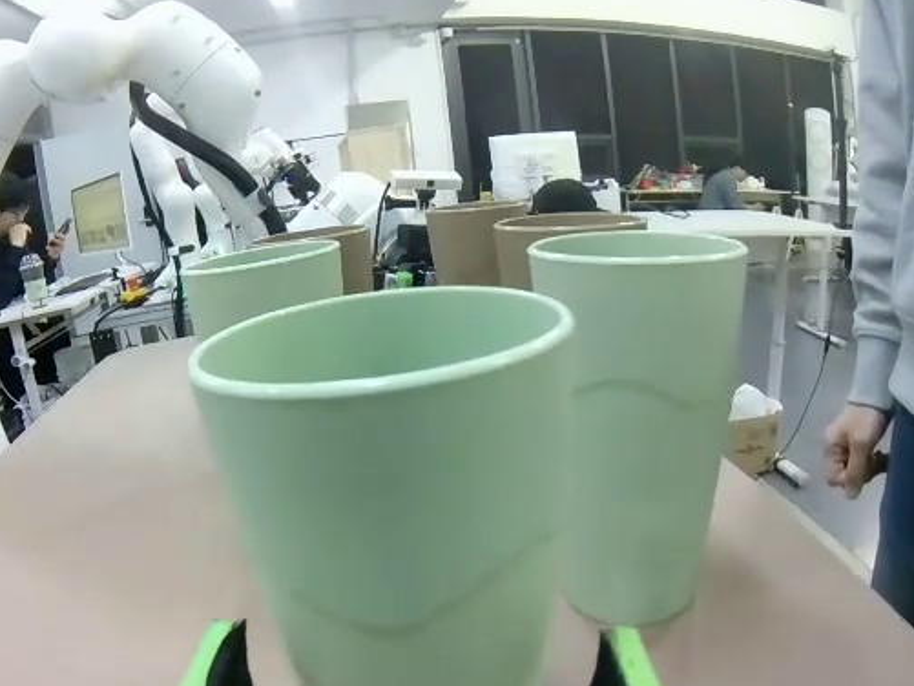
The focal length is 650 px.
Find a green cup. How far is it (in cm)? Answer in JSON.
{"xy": [387, 427], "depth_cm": 11.3}
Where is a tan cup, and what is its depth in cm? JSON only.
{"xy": [509, 230], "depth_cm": 33.3}
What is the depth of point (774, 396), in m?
2.234
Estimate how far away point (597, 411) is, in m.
0.235
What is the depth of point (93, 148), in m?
5.140
